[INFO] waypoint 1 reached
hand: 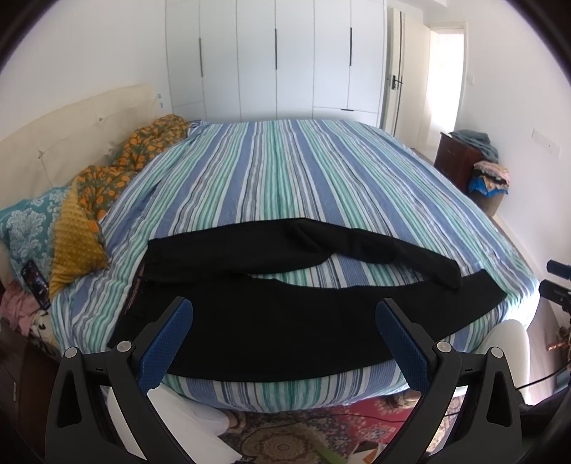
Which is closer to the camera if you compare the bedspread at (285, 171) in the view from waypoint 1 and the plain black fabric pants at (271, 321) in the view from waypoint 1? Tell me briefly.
That's the plain black fabric pants.

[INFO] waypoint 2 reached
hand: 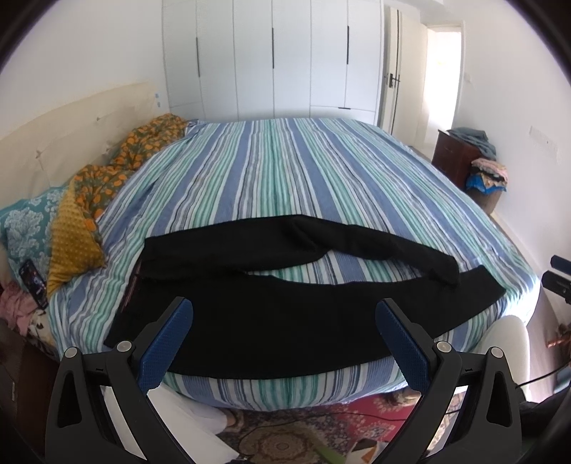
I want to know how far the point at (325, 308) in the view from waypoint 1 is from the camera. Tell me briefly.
Maybe 15.3 in.

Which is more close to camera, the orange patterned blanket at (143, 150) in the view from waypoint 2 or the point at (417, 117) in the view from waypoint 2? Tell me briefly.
The orange patterned blanket at (143, 150) in the view from waypoint 2 is nearer the lens.

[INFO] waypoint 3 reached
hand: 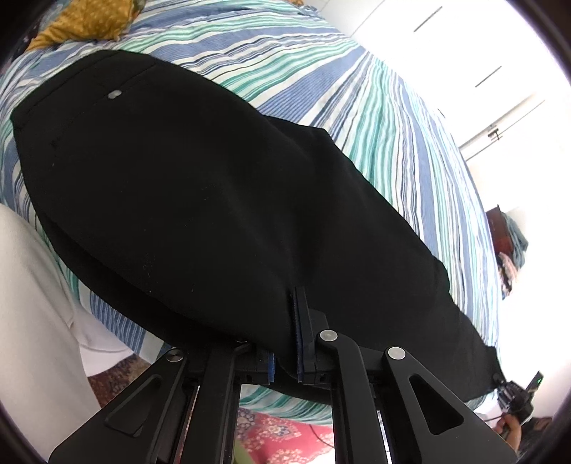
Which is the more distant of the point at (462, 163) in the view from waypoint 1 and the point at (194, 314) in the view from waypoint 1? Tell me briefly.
The point at (462, 163) in the view from waypoint 1 sits farther back.

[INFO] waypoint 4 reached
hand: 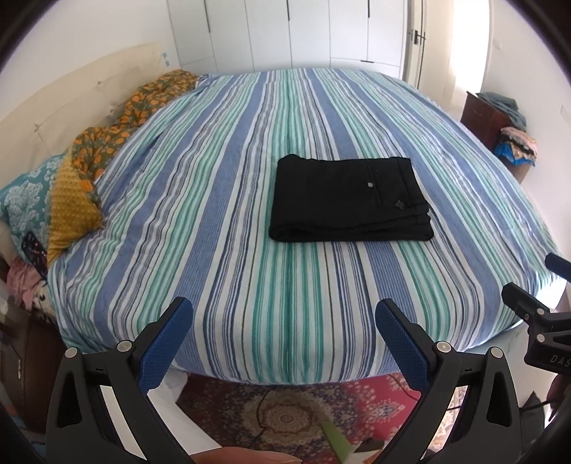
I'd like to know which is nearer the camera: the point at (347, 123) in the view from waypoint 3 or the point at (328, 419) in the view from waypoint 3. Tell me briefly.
The point at (328, 419) in the view from waypoint 3, it seems.

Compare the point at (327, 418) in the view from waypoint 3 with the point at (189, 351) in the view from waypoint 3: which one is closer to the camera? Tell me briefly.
That would be the point at (189, 351) in the view from waypoint 3.

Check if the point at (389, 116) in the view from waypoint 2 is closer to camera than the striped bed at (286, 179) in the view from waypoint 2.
Nope.

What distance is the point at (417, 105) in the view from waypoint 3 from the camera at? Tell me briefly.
Close to 30.8 in.

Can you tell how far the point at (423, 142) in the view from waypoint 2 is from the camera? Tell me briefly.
Approximately 104.5 in.

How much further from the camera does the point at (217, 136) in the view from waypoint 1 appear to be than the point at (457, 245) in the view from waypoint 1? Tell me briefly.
About 29.0 in further away.

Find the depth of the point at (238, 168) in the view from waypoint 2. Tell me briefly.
About 33.3 in.

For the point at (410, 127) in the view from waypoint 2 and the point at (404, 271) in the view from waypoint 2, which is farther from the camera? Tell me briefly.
The point at (410, 127) in the view from waypoint 2 is more distant.

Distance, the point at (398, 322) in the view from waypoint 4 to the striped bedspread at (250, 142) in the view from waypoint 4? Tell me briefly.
24.6 in or so.

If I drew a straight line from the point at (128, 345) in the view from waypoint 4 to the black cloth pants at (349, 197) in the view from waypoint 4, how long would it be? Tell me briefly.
About 15.4 in apart.

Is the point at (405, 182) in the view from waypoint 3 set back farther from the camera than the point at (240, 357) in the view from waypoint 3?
Yep.

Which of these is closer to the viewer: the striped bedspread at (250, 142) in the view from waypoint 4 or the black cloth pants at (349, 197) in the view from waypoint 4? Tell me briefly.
It's the black cloth pants.

